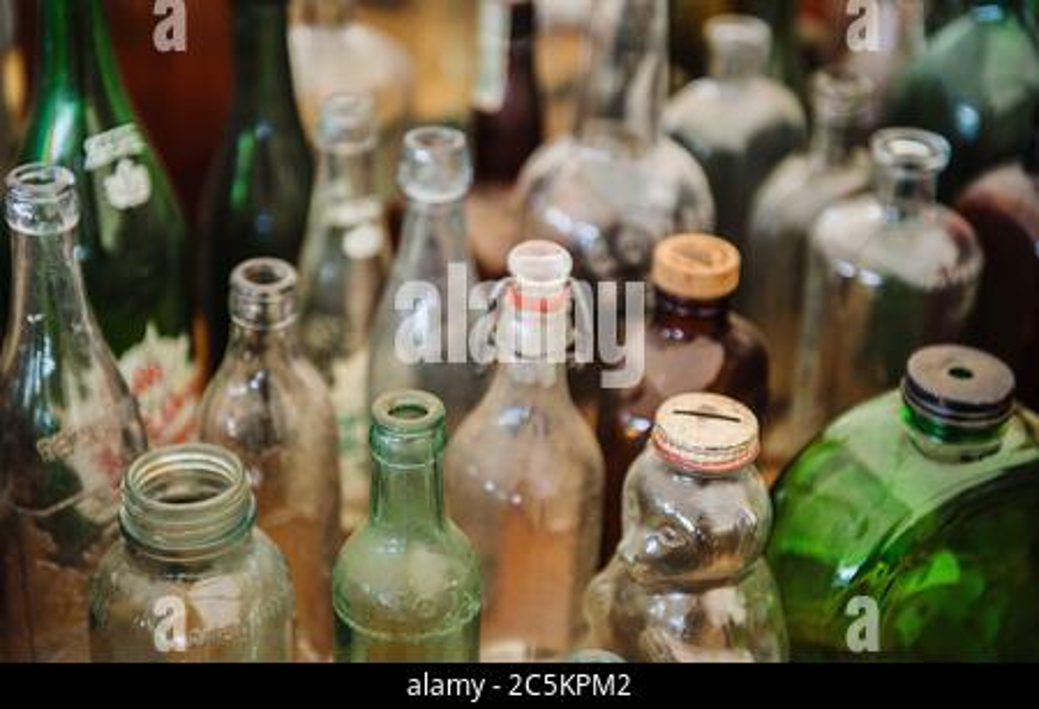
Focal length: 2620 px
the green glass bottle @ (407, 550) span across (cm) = 5.2
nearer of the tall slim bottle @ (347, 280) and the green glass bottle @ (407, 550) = green glass bottle
